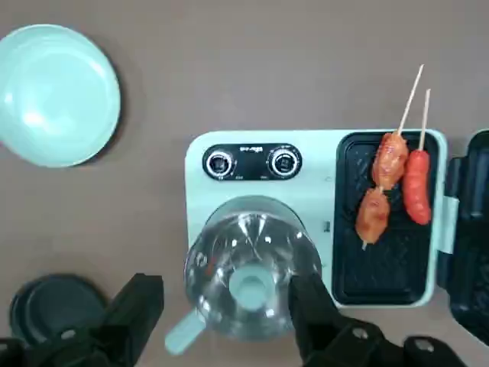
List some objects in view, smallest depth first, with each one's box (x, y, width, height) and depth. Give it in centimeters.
- chicken wing skewer: [355, 65, 69, 185], 37.4 cm
- red sausage skewer: [403, 89, 29, 136], 38.2 cm
- mint green plate: [0, 24, 121, 143], 43.6 cm

